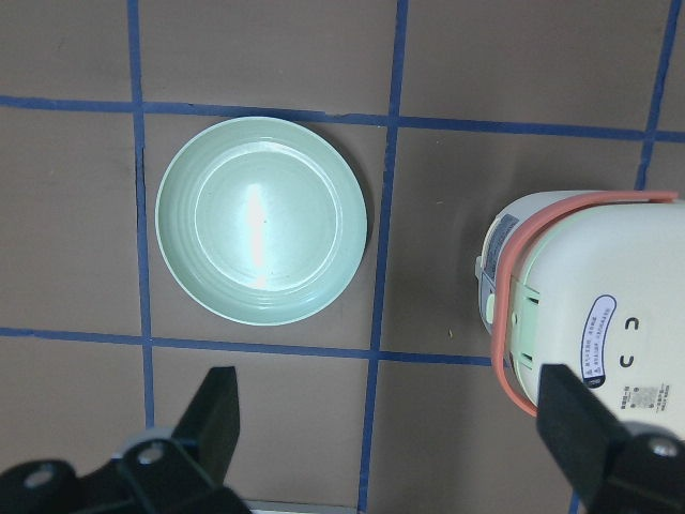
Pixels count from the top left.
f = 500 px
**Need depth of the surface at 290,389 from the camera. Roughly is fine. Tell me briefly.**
In this image, the depth of the surface at 290,389 is roughly 52 cm.

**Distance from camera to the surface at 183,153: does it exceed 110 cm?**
no

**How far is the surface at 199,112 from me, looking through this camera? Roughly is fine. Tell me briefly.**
The z-distance from the camera to the surface at 199,112 is 47 cm.

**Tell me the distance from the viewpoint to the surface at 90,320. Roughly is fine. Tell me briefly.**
The distance between the lens and the surface at 90,320 is 51 cm.

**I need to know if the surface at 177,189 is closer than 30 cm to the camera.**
no

